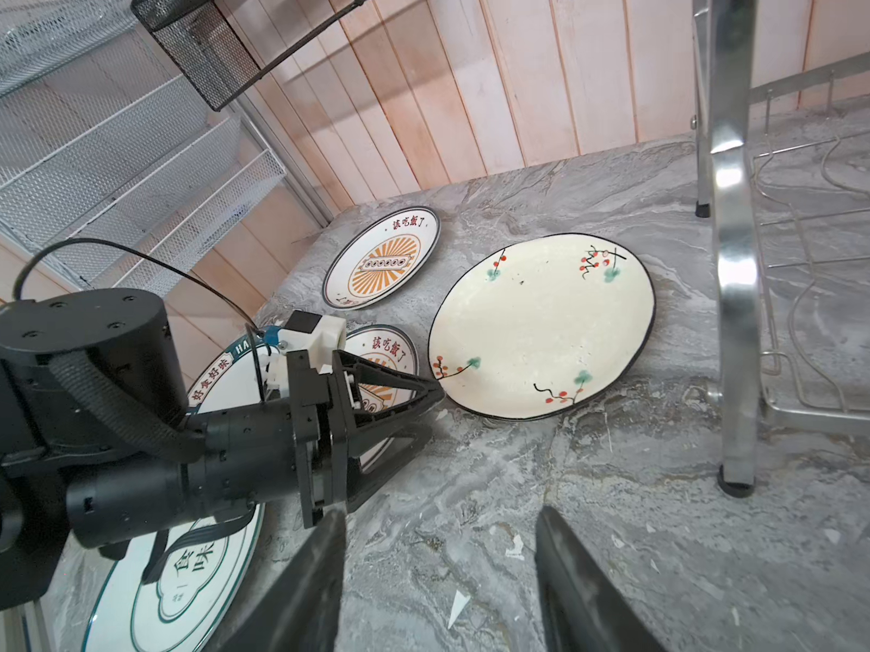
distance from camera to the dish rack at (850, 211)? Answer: The camera depth at the dish rack at (850, 211) is 264 mm.
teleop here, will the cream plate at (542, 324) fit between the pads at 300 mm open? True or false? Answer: True.
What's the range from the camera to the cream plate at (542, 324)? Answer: In this image, the depth of the cream plate at (542, 324) is roughly 323 mm.
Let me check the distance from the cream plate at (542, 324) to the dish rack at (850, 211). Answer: The straight-line distance between the cream plate at (542, 324) and the dish rack at (850, 211) is 229 mm.
